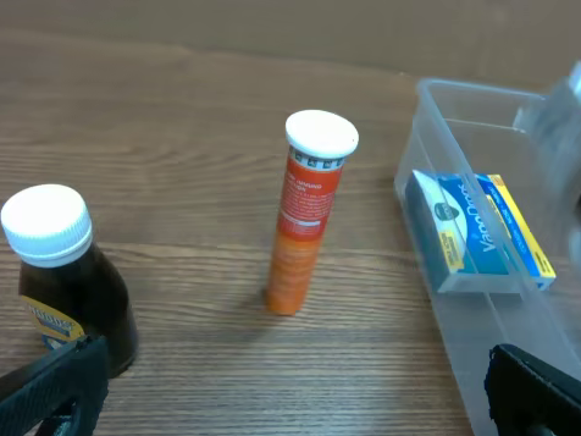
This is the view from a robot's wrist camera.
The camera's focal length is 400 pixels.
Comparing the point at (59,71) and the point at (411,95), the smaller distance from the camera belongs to the point at (59,71).
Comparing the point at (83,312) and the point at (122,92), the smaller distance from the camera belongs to the point at (83,312).
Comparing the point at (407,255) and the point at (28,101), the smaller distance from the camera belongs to the point at (407,255).
